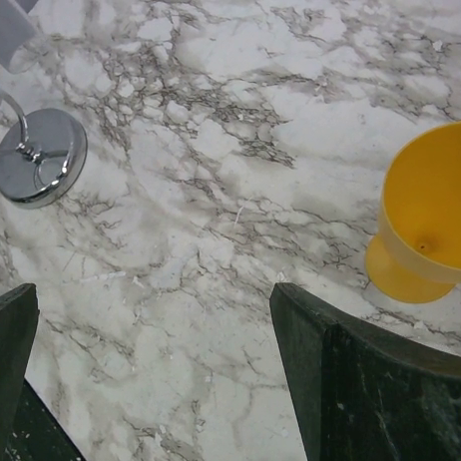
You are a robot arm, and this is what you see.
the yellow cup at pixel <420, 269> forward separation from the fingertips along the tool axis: 44 millimetres
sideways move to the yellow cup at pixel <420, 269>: right by 147 millimetres
